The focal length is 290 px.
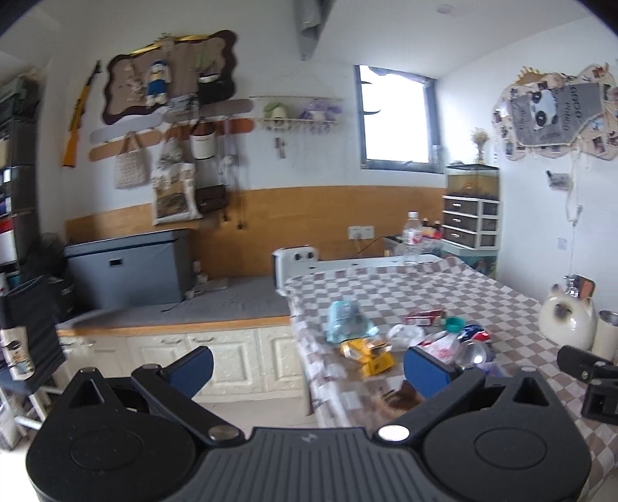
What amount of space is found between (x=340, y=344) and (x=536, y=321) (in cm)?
54.5

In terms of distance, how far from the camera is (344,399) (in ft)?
1.322

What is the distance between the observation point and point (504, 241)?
1.423 m

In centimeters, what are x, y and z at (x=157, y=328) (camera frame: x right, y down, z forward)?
(-73.7, 22.5, 124.8)

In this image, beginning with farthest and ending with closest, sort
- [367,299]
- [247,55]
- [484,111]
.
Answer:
[247,55], [484,111], [367,299]

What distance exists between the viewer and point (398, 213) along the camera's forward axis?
191.1cm

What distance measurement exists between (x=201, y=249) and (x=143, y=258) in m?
0.455

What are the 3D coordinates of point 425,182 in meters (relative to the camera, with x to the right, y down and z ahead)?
(0.851, -0.730, 1.899)

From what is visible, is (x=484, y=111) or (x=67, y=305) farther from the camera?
(x=484, y=111)

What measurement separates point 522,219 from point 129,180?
238.8 centimetres

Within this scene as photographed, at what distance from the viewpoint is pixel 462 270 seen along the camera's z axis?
3.374 ft

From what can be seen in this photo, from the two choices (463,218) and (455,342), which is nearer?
(455,342)

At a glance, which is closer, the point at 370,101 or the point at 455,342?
the point at 455,342

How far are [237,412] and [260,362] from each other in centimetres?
31.7

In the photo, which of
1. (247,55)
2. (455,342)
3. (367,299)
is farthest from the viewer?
(247,55)

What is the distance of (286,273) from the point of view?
4.850 feet

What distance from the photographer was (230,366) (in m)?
1.396

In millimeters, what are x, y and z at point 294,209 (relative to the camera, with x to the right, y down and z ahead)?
(-92, -464, 1802)

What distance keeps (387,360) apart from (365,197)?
1556 millimetres

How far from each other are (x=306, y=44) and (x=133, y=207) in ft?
5.118

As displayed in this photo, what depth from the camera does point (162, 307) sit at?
4.606 feet

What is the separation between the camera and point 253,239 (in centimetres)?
181.1

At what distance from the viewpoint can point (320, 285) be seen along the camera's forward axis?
0.964m
